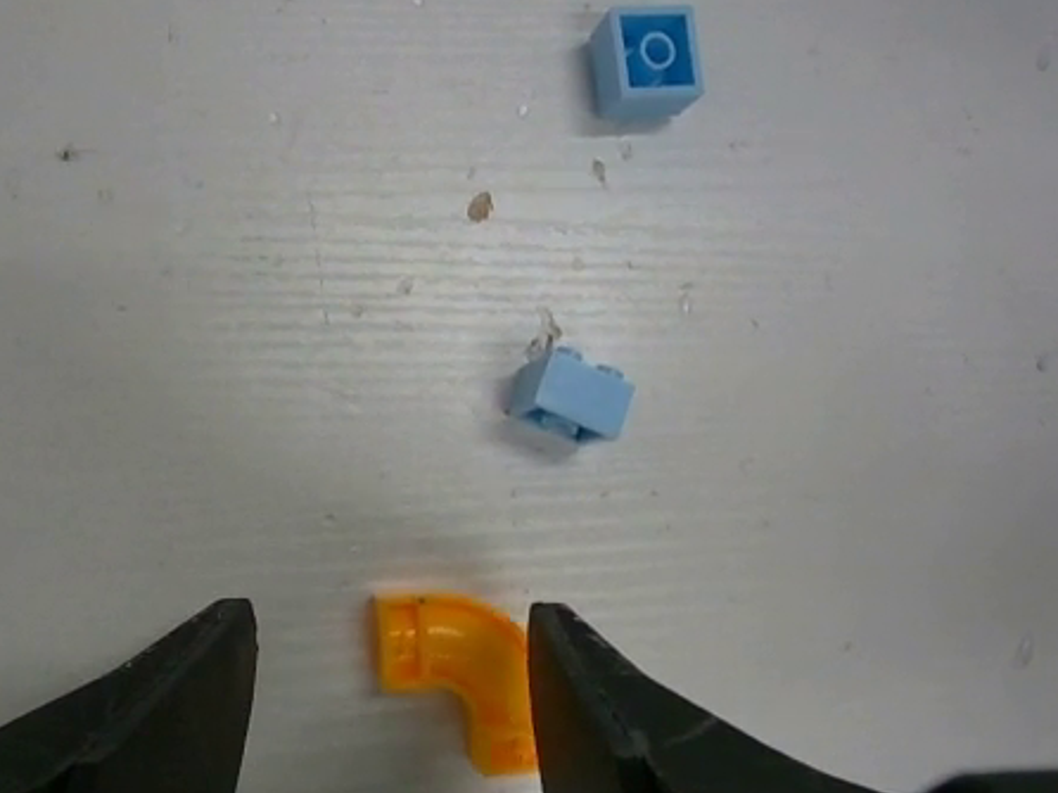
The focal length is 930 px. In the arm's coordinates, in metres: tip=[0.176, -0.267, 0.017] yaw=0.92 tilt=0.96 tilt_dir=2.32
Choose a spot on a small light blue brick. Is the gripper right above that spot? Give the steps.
Small light blue brick: at (648, 70)
Going straight down, the gripper lands at: (393, 619)
Error right in the picture ≈ 0.045 m
Error up in the picture ≈ 0.096 m
Picture right, in the arm's axes = (cos(yaw), sin(yaw)) = (cos(0.92), sin(0.92)) = (0.606, 0.796)
Picture up, in the arm's axes = (-sin(yaw), cos(yaw)) = (-0.796, 0.606)
Move = error right · picture right + error up · picture up = 0.045 · (0.606, 0.796) + 0.096 · (-0.796, 0.606) = (-0.049, 0.094) m
New position = tip + move = (0.176, -0.267) + (-0.049, 0.094) = (0.127, -0.173) m
Distance to move = √((-0.049)² + 0.094²) = 0.106 m
Lined up (within 0.02 m)? 0.106 ≥ 0.02, so no
